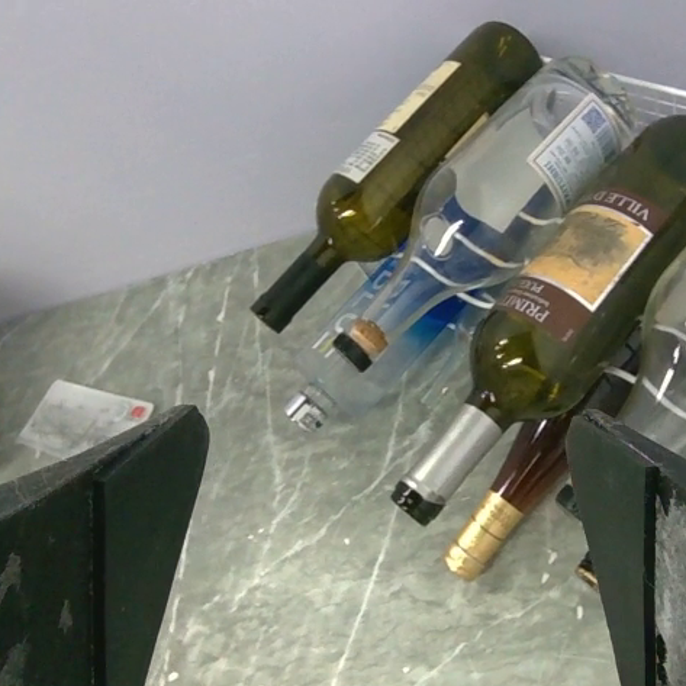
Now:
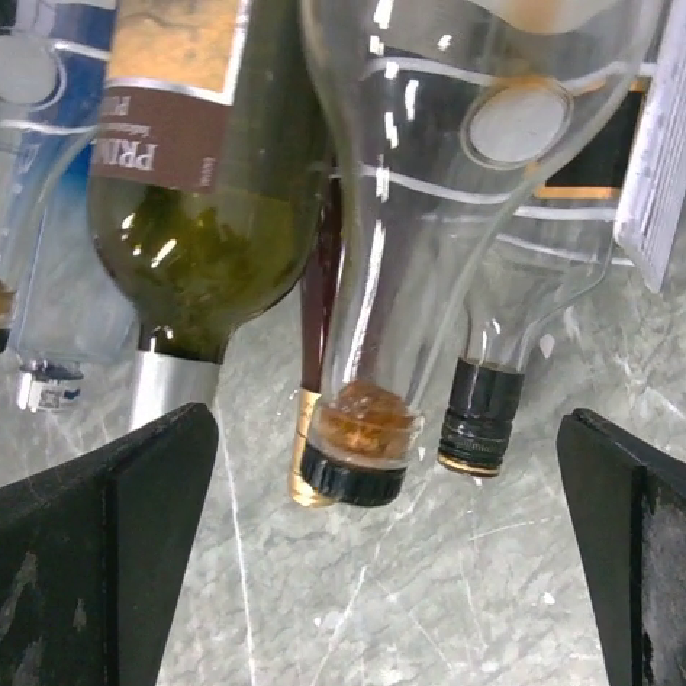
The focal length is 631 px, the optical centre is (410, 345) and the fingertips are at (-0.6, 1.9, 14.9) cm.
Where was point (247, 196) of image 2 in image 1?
[573, 358]
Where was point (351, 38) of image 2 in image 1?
[664, 312]
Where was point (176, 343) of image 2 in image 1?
[490, 408]
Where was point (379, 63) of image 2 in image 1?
[674, 330]
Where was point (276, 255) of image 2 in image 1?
[561, 397]
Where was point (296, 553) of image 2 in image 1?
[413, 610]
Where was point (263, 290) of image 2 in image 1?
[546, 408]
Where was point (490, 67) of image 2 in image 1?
out of view
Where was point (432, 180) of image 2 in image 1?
[668, 397]
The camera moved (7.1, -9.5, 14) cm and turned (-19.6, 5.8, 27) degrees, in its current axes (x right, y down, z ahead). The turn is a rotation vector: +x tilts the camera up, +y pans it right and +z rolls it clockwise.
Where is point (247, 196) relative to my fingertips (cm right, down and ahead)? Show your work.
Same point in image 1: (573, 358)
Lens distortion: small
With the camera's turn undone = (573, 358) rotated by (19.6, -5.8, -27) degrees = (453, 78)
Parallax in x = 453 - 247 = 206 px
Pixels from centre = 453 - 410 = 43 px
Depth = (focal length × move right - pixels from centre × move ahead) / parallax = (631 × 7.1 - 43 × 14) / 206 = (4480.1 - 602) / 206 = 3878.1 / 206 = 18.8 cm
Right of the camera = (x - centre x) × depth / focal length = (247 - 410) × 18.8 / 631 = -4.9 cm
Down from the camera = (y - centre y) × depth / focal length = (196 - 345) × 18.8 / 631 = -4.4 cm
Offset = (right, down, depth) - fingertips = (-4.9, -4.4, 18.8) - (-0.6, 1.9, 14.9) = (-4.3, -6.3, 3.9) cm
Between the fingers? no
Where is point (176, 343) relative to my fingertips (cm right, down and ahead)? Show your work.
Same point in image 1: (490, 408)
Lens distortion: small
With the camera's turn undone = (490, 408) rotated by (19.6, -5.8, -27) degrees = (398, 167)
Parallax in x = 398 - 176 = 222 px
Pixels from centre = 398 - 410 = -12 px
Depth = (focal length × move right - pixels from centre × move ahead) / parallax = (631 × 7.1 - (-12) × 14) / 222 = (4480.1 - (-168)) / 222 = 4648.1 / 222 = 20.9 cm
Right of the camera = (x - centre x) × depth / focal length = (176 - 410) × 20.9 / 631 = -7.8 cm
Down from the camera = (y - centre y) × depth / focal length = (343 - 345) × 20.9 / 631 = -0.1 cm
Offset = (right, down, depth) - fingertips = (-7.8, -0.1, 20.9) - (-0.6, 1.9, 14.9) = (-7.2, -2.0, 6.0) cm
Between the fingers? no
